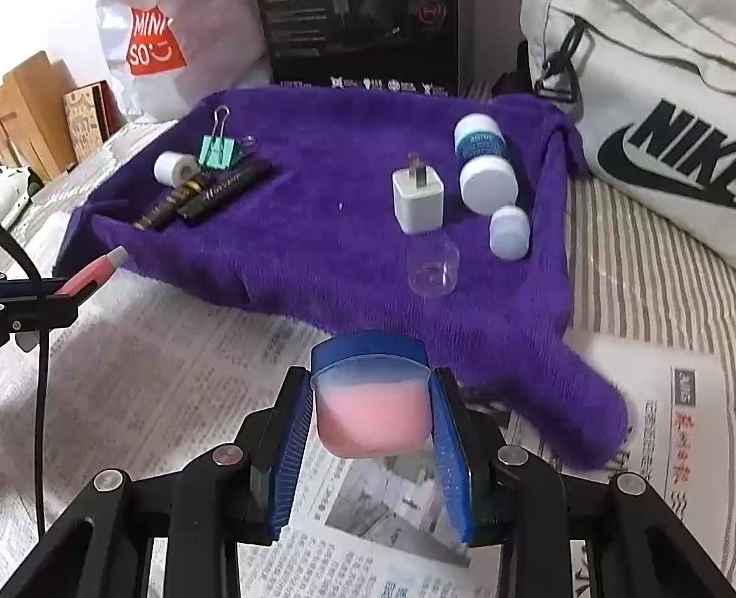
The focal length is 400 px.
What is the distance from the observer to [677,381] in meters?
0.15

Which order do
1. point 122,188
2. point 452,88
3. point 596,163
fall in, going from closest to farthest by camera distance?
point 596,163, point 122,188, point 452,88

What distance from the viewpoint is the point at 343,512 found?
0.15 metres

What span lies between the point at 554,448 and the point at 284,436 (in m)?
0.12

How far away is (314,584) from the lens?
0.13 metres

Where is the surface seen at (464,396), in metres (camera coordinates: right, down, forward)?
(0.043, 0.044, 0.174)

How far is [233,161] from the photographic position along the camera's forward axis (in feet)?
1.02

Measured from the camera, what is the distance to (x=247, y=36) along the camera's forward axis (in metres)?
0.35

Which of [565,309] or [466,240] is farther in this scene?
[466,240]

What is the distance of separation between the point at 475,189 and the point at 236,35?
31.8 centimetres

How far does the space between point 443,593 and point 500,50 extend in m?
0.47

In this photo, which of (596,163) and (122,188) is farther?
(122,188)

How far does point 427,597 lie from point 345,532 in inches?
1.68

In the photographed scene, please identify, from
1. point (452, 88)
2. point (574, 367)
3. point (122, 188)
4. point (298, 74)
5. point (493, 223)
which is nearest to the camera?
point (574, 367)

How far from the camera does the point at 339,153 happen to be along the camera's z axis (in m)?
0.30

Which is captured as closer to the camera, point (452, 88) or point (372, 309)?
point (372, 309)

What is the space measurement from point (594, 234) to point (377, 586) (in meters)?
0.23

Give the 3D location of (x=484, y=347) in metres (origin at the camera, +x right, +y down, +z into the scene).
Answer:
(0.046, 0.020, 0.156)

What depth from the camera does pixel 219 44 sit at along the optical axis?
0.34 metres

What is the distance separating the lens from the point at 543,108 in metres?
0.25

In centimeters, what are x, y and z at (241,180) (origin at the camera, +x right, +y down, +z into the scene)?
(-9.5, -8.8, 28.1)

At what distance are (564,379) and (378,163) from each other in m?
0.21

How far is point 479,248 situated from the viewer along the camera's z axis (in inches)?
8.90
